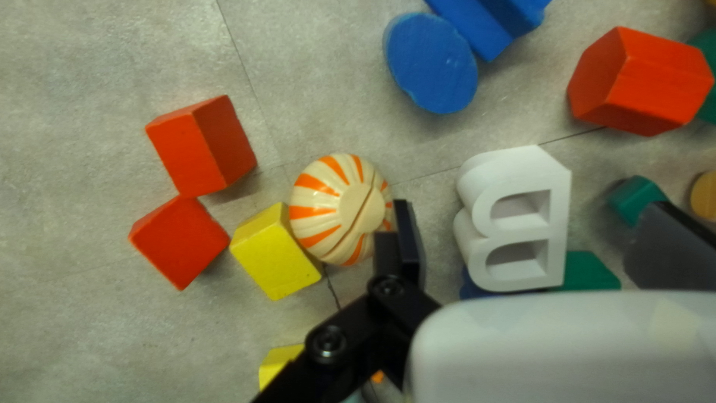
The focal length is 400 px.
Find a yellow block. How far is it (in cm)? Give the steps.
Pixel: (267, 251)
Endpoints: (252, 218), (295, 291)
Span in pixels = sqrt((295 - 252)^2 + (291 - 218)^2) = 85 px
Real span: about 4.7 cm
Depth = focal length * real span / span in pixels = 400 * 4.7 / 85 = 22.1 cm
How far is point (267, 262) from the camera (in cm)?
20.9
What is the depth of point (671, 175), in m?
0.223
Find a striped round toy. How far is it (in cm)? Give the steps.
Pixel: (341, 202)
Endpoints: (309, 252), (372, 165)
Span in pixels = sqrt((372 - 309)^2 + (252 - 165)^2) = 107 px
Real span: about 5.2 cm
Depth = focal length * real span / span in pixels = 400 * 5.2 / 107 = 19.4 cm
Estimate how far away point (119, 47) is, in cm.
19.8
